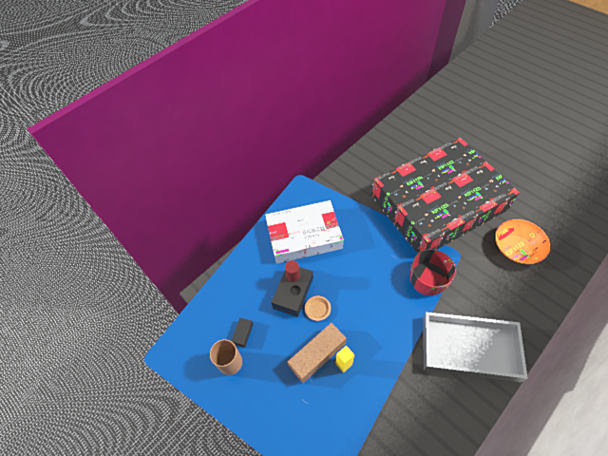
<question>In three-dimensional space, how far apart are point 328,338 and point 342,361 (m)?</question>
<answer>around 0.062 m</answer>
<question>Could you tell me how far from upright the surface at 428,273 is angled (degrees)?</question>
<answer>around 90 deg</answer>
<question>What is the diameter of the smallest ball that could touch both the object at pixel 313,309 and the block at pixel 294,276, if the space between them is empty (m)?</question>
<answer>around 0.006 m</answer>
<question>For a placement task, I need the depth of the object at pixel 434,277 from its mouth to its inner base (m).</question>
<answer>around 0.050 m</answer>
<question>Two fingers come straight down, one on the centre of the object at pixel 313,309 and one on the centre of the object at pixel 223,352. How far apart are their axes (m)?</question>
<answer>around 0.202 m</answer>
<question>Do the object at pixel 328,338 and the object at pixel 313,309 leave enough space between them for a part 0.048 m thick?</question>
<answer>no</answer>
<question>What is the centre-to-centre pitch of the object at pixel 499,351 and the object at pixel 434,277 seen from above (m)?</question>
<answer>around 0.158 m</answer>
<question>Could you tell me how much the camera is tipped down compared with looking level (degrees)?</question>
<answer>around 57 deg</answer>
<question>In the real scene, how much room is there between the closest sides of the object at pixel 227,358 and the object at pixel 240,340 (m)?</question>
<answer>around 0.010 m</answer>
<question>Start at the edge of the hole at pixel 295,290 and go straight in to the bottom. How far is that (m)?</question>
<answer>around 0.009 m</answer>
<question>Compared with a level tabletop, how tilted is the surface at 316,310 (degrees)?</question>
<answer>around 1 deg</answer>
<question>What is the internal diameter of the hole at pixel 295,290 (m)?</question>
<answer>around 0.022 m</answer>
